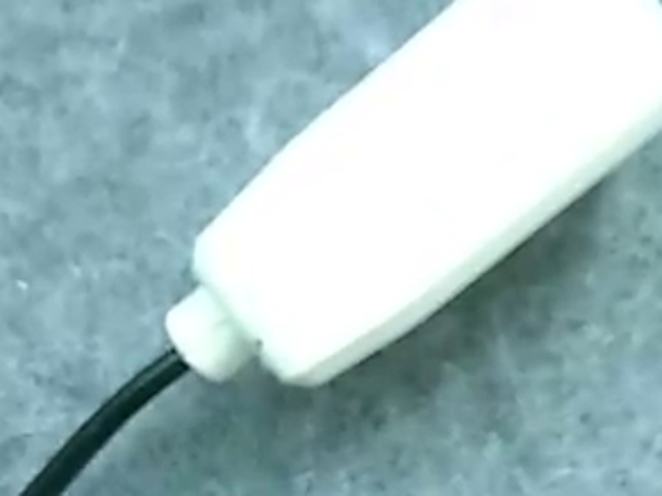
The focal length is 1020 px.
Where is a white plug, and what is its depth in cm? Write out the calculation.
Location: (556, 69)
Edges: (350, 92), (494, 262)
Size in the image = sqrt((494 - 350)^2 + (262 - 92)^2) = 223 px
True size ≈ 2.1 cm
Distance = focal length * true size / size in the image = 1020 * 2.1 / 223 = 9.6 cm
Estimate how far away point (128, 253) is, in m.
0.124
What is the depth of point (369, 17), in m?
0.119
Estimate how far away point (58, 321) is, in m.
0.126
